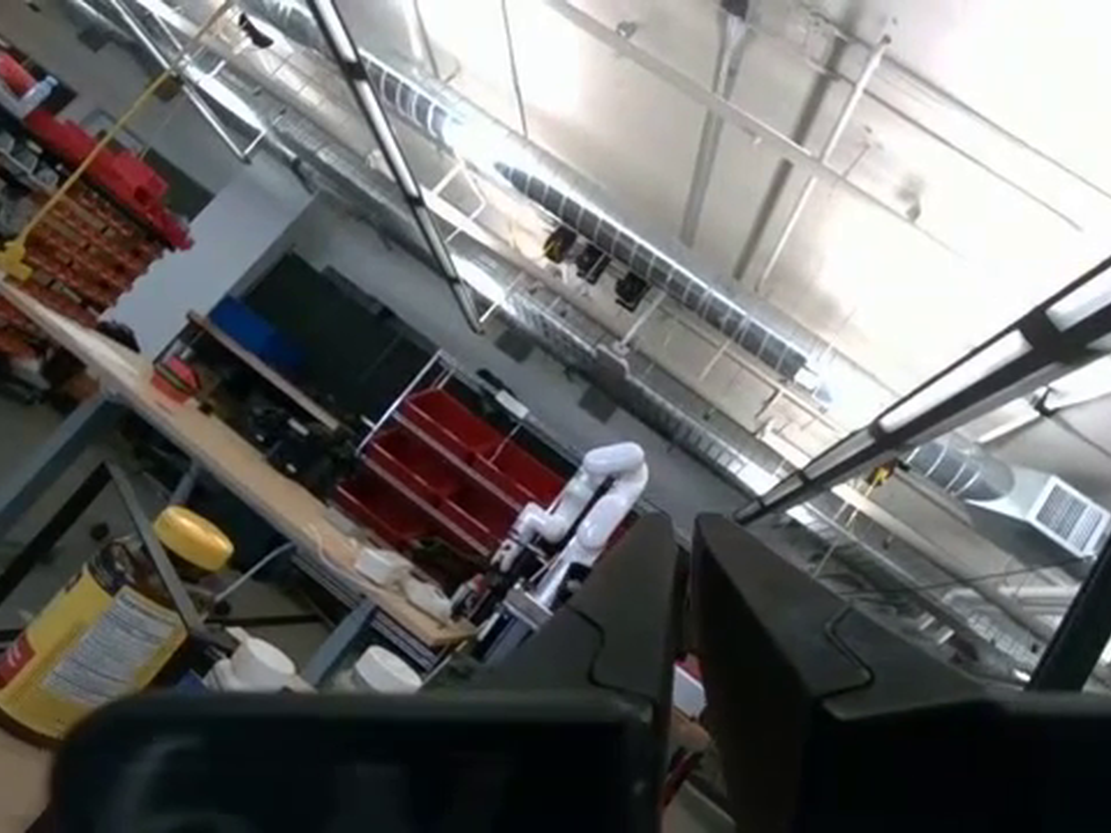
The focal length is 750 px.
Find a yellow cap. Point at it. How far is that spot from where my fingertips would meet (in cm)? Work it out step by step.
Where the fingertips would meet: pixel (690, 554), depth ≈ 11.0 cm
Yellow cap: pixel (190, 535), depth ≈ 45.8 cm
Ahead = object depth − fingertip depth = 45.8 − 11.0 = 34.8 cm
Right of the fingertips ≈ -27.4 cm
Down from the fingertips ≈ 5.0 cm
Straight-line distance = √(ahead² + right² + down²) = √(34.8² + (-27.4)² + 5.0²) = 44.6 cm
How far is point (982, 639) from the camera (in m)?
4.96
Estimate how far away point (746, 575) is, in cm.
8.3
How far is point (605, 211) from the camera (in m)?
4.09
